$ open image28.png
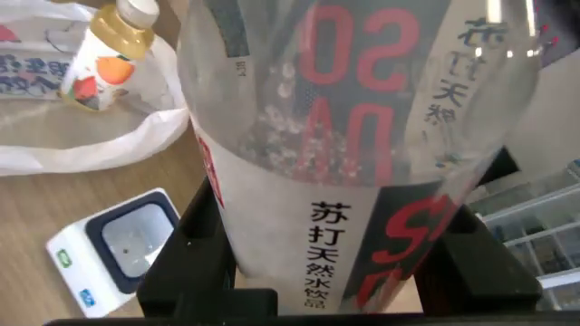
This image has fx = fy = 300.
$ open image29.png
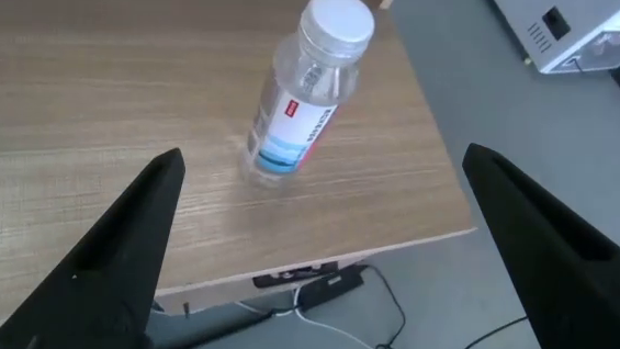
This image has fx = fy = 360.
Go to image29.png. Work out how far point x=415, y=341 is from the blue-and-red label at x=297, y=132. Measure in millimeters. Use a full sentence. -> The direct distance between point x=415, y=341 and the blue-and-red label at x=297, y=132 works out to 1099 millimeters.
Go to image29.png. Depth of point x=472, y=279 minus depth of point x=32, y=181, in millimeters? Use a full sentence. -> The front-to-back separation from point x=32, y=181 back to point x=472, y=279 is 998 millimeters.
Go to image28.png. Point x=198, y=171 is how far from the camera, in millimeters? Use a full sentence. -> Point x=198, y=171 has a depth from the camera of 501 millimeters.
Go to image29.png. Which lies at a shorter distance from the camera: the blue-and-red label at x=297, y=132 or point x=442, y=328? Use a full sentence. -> Between point x=442, y=328 and the blue-and-red label at x=297, y=132, the nearer to the camera turns out to be the blue-and-red label at x=297, y=132.
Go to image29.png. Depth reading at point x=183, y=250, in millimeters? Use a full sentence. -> Seen from the camera, point x=183, y=250 lies at a depth of 307 millimeters.
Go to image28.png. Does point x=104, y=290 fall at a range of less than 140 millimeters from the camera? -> no
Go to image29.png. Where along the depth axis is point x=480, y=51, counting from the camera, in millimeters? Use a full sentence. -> The z-distance from the camera to point x=480, y=51 is 1798 millimeters.
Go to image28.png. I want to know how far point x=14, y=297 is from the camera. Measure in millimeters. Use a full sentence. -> The range from the camera to point x=14, y=297 is 272 millimeters.
